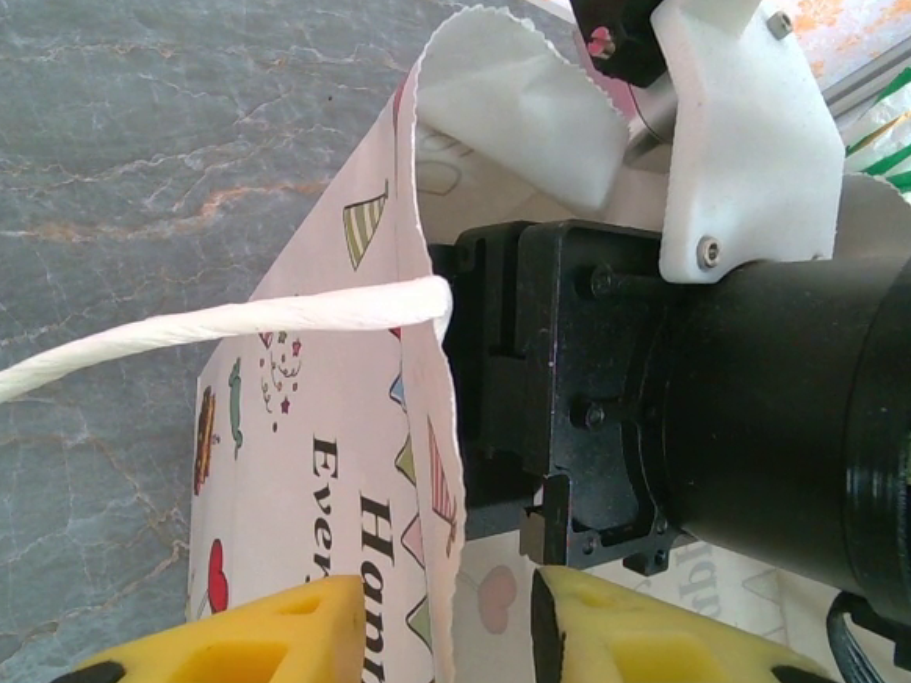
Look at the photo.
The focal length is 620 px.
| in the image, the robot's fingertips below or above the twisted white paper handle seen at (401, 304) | below |
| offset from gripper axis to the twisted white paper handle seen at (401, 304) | left 7 millimetres, then up 42 millimetres |
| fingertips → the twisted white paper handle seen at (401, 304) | 45 millimetres |
